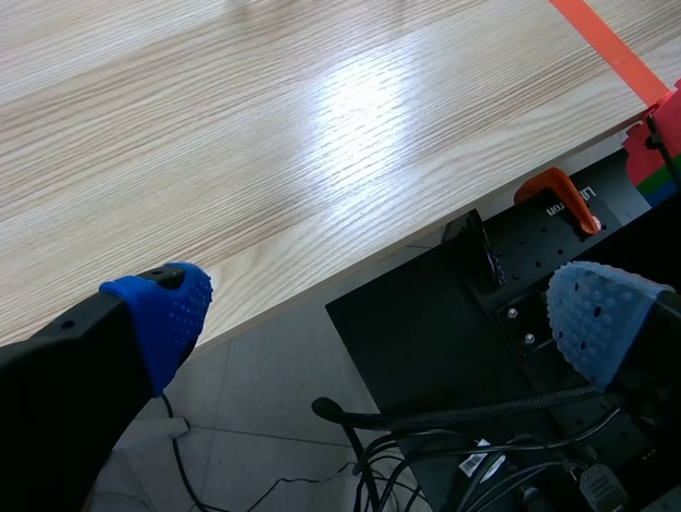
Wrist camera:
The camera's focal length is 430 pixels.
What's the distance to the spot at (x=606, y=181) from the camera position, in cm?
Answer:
48.2
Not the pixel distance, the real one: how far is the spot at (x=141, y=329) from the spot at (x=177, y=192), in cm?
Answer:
18.3
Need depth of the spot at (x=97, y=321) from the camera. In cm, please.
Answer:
7.7
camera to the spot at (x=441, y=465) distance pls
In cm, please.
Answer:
40.4
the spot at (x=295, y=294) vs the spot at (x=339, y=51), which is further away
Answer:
spot at (x=339, y=51)
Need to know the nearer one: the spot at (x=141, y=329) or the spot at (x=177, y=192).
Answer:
spot at (x=141, y=329)
